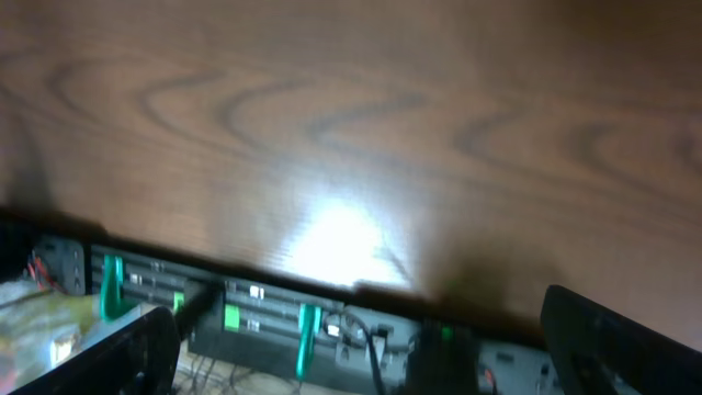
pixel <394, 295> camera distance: 363 mm
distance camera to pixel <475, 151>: 320 mm
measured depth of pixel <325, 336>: 362 mm
